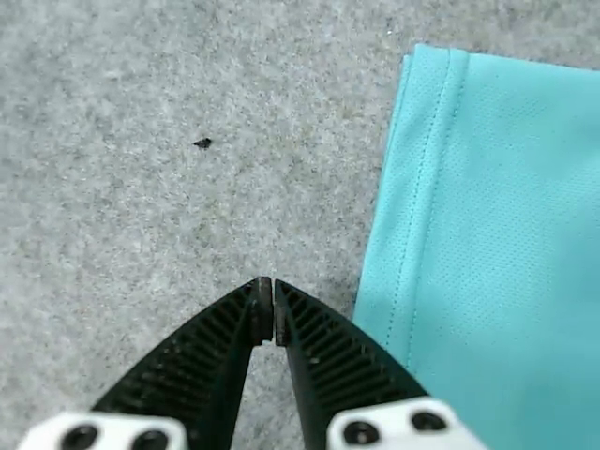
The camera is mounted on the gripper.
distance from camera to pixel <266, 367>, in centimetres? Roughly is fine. Estimated at 15 centimetres.
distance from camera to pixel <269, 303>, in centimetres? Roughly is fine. Maybe 12 centimetres.
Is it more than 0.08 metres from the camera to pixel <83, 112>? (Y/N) Y
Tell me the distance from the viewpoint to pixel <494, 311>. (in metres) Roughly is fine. About 0.14 metres.
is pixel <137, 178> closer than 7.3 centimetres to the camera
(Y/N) N
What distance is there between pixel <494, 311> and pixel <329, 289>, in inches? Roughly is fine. About 2 inches apart.
